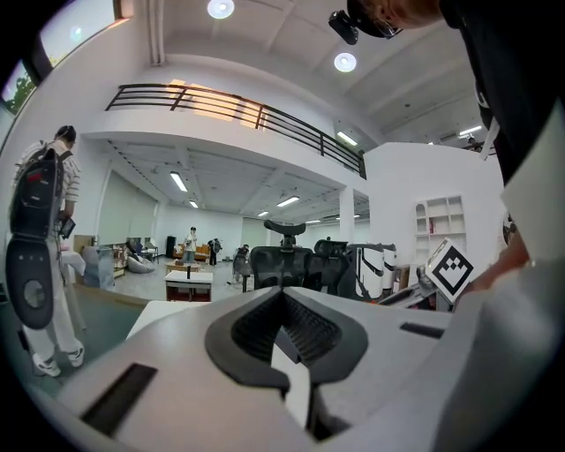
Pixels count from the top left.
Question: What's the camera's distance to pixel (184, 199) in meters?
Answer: About 4.82 m

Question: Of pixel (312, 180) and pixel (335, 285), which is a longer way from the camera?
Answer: Pixel (312, 180)

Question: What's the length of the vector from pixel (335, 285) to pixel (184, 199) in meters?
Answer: About 6.03 m

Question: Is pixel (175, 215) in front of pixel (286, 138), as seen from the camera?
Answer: No

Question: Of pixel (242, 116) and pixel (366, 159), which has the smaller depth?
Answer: Pixel (242, 116)

